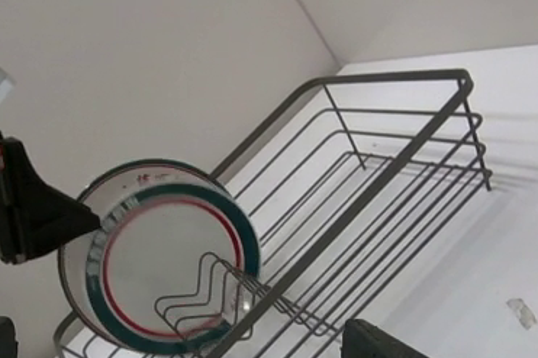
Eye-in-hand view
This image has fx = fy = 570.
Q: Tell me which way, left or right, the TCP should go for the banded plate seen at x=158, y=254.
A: left
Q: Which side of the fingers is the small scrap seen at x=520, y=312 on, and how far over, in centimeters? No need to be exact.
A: right: 23 cm
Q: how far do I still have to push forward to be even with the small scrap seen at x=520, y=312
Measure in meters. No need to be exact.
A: about 0.14 m
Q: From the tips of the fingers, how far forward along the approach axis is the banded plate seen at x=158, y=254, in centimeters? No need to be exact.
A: about 29 cm
